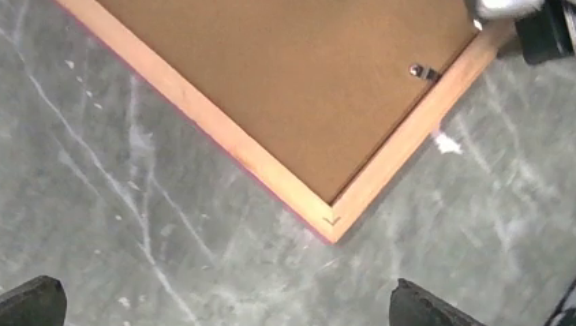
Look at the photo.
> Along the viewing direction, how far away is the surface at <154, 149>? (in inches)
13.6
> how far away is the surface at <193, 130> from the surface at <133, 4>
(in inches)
3.3
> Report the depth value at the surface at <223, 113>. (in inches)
13.6
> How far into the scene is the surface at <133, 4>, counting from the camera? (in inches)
13.9
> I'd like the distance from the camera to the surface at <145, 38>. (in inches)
13.8
